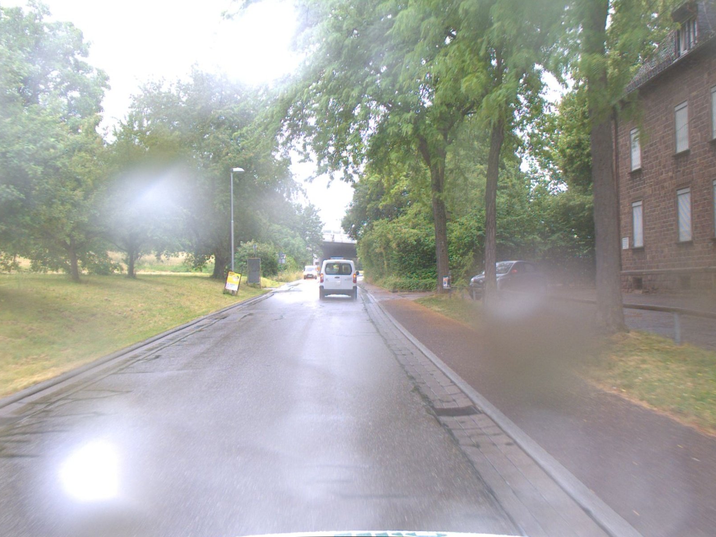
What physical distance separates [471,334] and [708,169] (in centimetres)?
1553

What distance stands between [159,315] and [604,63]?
1558 cm

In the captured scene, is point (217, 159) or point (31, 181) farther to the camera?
point (217, 159)

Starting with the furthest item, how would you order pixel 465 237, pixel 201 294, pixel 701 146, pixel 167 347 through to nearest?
pixel 465 237 > pixel 201 294 > pixel 701 146 > pixel 167 347

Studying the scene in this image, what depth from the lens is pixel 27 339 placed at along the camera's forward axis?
12.7 metres

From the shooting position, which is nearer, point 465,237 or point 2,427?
point 2,427

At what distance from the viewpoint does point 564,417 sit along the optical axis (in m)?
7.02

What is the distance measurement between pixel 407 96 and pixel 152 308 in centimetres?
974

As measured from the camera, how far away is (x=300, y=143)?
111 feet

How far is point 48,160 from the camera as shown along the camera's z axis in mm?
14852

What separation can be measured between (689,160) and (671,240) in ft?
10.8

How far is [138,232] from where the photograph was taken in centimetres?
3012

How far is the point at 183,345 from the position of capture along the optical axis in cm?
1432

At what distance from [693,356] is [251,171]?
3361cm

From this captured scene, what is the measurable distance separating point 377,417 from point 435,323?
10.7m

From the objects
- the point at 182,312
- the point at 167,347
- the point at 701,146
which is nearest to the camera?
the point at 167,347

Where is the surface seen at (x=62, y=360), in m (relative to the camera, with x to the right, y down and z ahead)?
(-4.92, 1.46, 12.01)

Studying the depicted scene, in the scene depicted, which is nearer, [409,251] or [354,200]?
[409,251]

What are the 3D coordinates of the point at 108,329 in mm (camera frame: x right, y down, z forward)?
(-5674, 1323, 16406)

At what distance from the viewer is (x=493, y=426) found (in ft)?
22.6

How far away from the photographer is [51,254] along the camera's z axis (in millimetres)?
35435

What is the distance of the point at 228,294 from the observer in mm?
34906

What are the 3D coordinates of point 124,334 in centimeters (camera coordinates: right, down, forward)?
(-519, 140, 1603)
